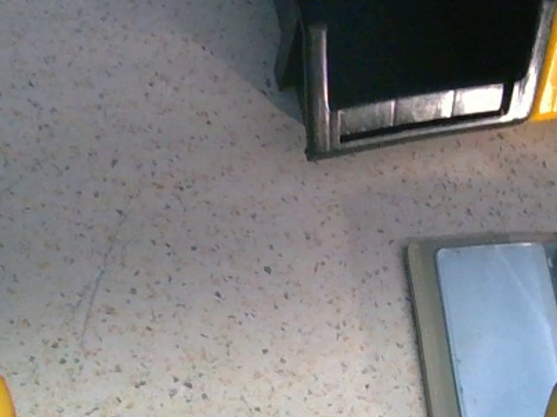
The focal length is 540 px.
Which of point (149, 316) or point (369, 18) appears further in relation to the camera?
point (369, 18)

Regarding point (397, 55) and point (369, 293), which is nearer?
point (369, 293)

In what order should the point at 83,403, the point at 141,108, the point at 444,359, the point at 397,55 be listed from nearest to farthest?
the point at 83,403
the point at 444,359
the point at 141,108
the point at 397,55

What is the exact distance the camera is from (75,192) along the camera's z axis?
27.2 cm

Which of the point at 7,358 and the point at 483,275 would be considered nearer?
the point at 7,358

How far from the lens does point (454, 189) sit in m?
0.297

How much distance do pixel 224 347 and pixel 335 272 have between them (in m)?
0.067

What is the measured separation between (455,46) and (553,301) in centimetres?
15.3

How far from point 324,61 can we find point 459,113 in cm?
8.2

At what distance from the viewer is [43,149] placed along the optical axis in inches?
10.86

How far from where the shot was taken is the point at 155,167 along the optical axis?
280 millimetres

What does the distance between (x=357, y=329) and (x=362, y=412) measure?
3.9cm

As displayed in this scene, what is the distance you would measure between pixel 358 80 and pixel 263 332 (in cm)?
14.7

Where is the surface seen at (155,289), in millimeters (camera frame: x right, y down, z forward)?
(-60, 40, 263)

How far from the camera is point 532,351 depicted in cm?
27.1

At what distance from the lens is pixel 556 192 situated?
305mm

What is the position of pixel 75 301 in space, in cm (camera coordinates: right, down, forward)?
(-9.8, 4.5, 25.7)

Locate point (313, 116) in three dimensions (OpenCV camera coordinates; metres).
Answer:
(0.016, -0.042, 0.249)

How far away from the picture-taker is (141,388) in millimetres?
250

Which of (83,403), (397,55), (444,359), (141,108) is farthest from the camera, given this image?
(397,55)

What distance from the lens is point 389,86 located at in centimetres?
30.4

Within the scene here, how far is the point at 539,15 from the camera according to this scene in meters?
0.247

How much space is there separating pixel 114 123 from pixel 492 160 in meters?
0.210
